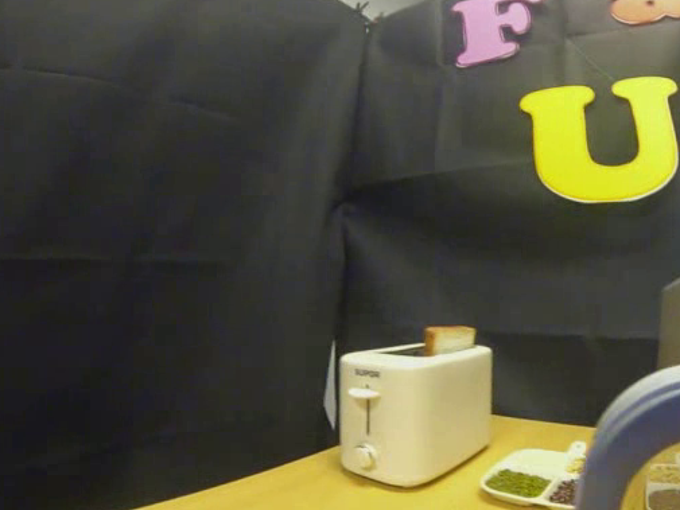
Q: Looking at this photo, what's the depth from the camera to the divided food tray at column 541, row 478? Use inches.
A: 14.9 in
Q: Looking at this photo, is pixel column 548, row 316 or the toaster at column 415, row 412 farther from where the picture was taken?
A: pixel column 548, row 316
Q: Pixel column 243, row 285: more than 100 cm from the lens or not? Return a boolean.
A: false
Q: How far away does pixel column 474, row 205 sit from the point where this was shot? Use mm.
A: 830 mm
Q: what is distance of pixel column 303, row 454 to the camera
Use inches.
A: 32.9 in
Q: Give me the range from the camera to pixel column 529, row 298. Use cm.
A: 72.3 cm
